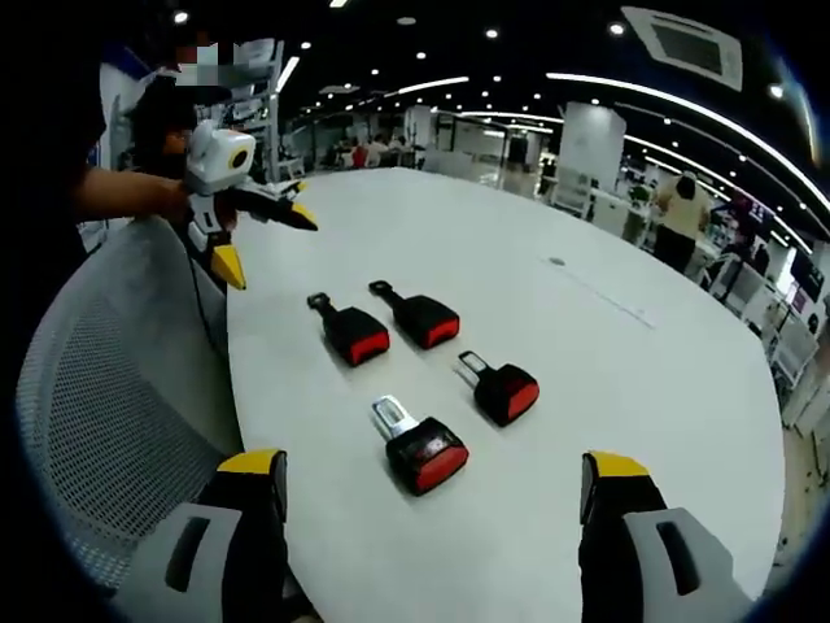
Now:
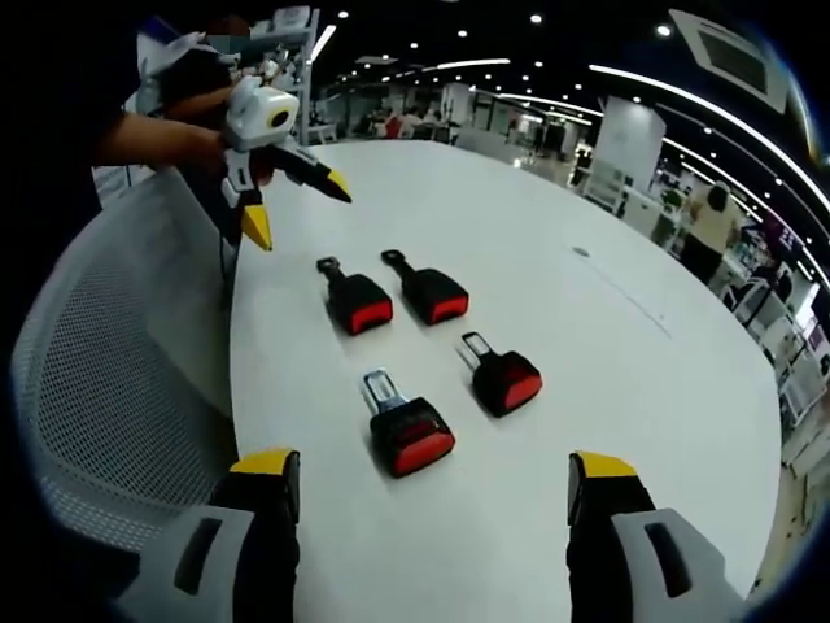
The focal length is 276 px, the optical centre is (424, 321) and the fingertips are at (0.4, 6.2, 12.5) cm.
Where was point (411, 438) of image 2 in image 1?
[427, 456]
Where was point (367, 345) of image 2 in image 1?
[369, 375]
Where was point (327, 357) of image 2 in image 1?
[331, 390]
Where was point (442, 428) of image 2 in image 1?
[456, 443]
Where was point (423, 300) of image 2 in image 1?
[416, 326]
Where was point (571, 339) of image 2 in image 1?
[559, 346]
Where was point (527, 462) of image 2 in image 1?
[535, 464]
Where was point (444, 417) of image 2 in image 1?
[455, 432]
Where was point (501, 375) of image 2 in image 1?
[500, 388]
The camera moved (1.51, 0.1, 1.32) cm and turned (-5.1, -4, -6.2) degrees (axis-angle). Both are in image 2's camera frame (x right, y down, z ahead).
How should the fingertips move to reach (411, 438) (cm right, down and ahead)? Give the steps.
Match in image 1: (427, 456)
Lens distortion: small
Without the rotation = (427, 456) rotated by (5.1, 4, 6.2) degrees = (433, 428)
Parallax in x = 433 − 411 = 22 px
Pixels from centre = 433 − 424 = 9 px
Depth = (focal length × move right − pixels from centre × move ahead) / parallax = (276 × 1.51 − 9 × 1.32) / 22 = (416.76 − 11.88) / 22 = 404.88 / 22 = 18.4 cm
Right of the camera ≈ -0.9 cm
Down from the camera ≈ 8.3 cm
Offset = (right, down, depth) − fingertips = (-0.9, 8.3, 18.4) − (0.4, 6.2, 12.5) = (-1.3, 2.1, 5.9) cm
If I closed now, would that point be between the fingertips? no
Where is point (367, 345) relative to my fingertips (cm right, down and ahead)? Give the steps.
Match in image 1: (369, 375)
Lens distortion: small
Without the rotation = (369, 375) rotated by (5.1, 4, 6.2) degrees = (385, 344)
Parallax in x = 385 − 367 = 18 px
Pixels from centre = 385 − 424 = -39 px
Depth = (focal length × move right − pixels from centre × move ahead) / parallax = (276 × 1.51 − (-39) × 1.32) / 18 = (416.76 − (-51.48)) / 18 = 468.24 / 18 = 26.0 cm
Right of the camera = (x − centre x) × depth / focal length = (367 − 424) × 26.0 / 276 = -5.4 cm
Down from the camera = (y − centre y) × depth / focal length = (345 − 321) × 26.0 / 276 = 2.3 cm
Offset = (right, down, depth) − fingertips = (-5.4, 2.3, 26.0) − (0.4, 6.2, 12.5) = (-5.8, -3.9, 13.5) cm
If I closed now, would that point be between the fingertips? no
